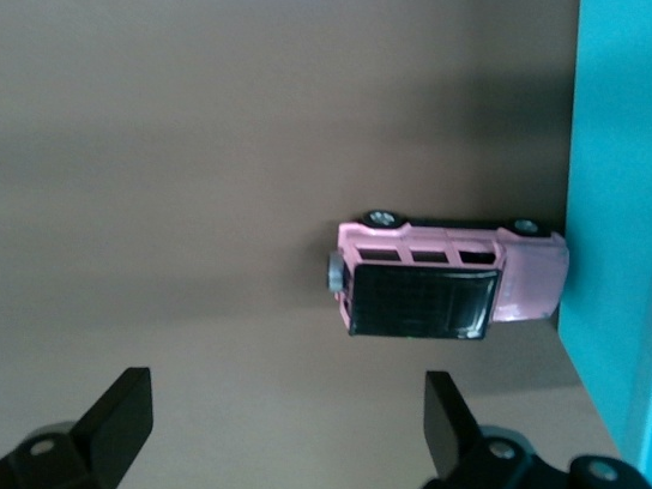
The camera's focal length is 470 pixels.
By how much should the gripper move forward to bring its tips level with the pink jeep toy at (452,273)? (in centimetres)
2.6 centimetres
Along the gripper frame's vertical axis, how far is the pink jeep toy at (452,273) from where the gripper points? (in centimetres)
3.1 centimetres up
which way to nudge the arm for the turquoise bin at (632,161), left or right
right
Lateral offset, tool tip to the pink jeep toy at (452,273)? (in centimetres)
6.3 centimetres to the right
